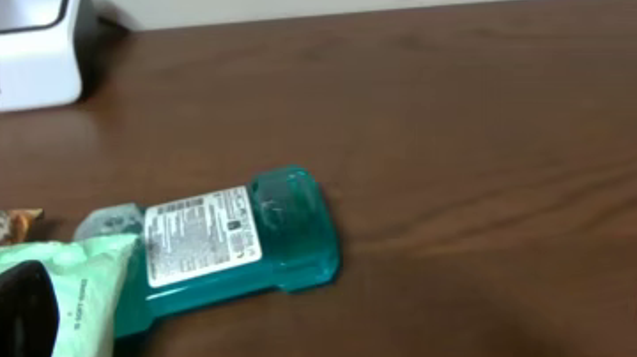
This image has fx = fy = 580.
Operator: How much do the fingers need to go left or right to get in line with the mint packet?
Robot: 11.6 cm left, roughly.
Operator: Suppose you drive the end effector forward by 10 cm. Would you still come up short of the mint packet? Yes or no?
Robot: yes
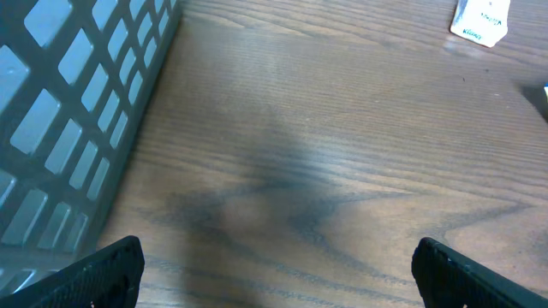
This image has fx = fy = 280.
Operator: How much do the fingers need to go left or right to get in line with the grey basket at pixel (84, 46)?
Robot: 10.0 cm left, roughly.
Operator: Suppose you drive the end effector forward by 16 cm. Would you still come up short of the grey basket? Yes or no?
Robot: no
